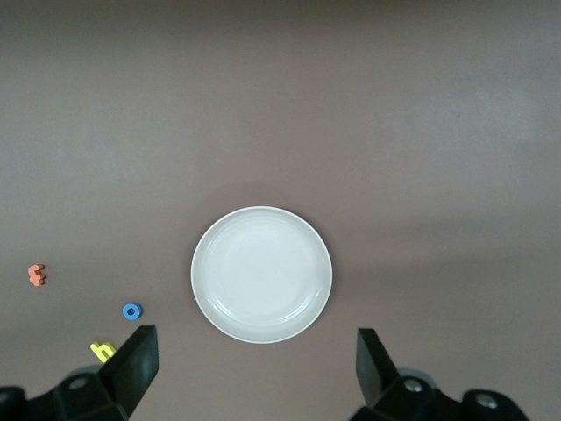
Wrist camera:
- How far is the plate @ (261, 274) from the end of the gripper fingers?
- 334 mm.
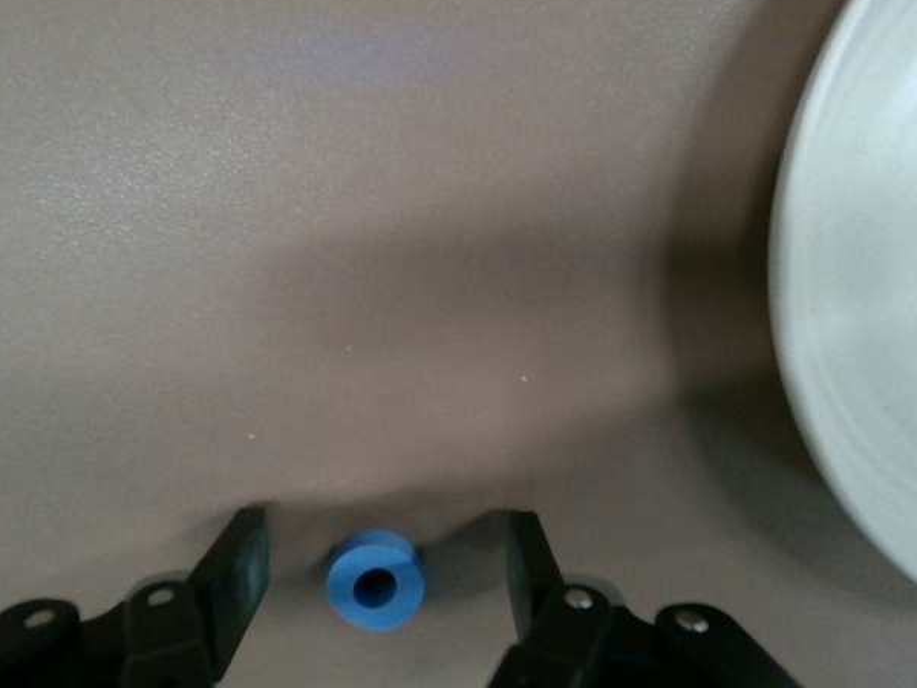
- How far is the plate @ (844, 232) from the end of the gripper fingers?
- 137 mm.
